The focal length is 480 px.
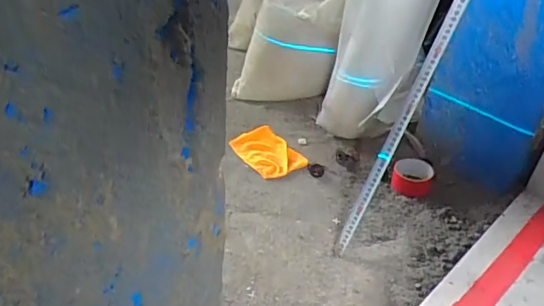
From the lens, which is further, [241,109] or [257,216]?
[241,109]

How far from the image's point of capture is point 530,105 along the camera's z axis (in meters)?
0.92

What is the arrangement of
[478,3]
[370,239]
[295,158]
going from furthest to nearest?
[295,158] → [370,239] → [478,3]

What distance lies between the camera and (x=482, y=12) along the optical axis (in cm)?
81.2

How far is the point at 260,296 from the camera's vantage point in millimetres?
784

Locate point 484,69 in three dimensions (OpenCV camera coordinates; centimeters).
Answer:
(41.1, -16.2, 93.1)

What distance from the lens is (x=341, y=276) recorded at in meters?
0.82

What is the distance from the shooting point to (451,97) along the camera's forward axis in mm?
963

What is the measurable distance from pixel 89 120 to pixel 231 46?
1.29m

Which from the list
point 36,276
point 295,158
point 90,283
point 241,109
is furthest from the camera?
point 241,109

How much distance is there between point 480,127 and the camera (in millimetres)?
973

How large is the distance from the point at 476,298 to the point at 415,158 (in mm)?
339

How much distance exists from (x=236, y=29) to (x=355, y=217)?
804mm

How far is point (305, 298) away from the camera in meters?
0.79

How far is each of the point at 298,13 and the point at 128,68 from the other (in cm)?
91.5

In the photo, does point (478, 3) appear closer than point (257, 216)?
Yes

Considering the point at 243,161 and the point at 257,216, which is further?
the point at 243,161

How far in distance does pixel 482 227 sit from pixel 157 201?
853 mm

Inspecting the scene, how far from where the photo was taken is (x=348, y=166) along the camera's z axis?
1067 millimetres

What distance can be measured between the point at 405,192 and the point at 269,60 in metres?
0.46

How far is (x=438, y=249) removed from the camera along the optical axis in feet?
2.90

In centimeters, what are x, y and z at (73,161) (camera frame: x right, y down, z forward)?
(-7.7, 0.3, 18.5)

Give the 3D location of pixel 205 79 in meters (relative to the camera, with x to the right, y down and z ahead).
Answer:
(-0.030, -0.033, 0.216)
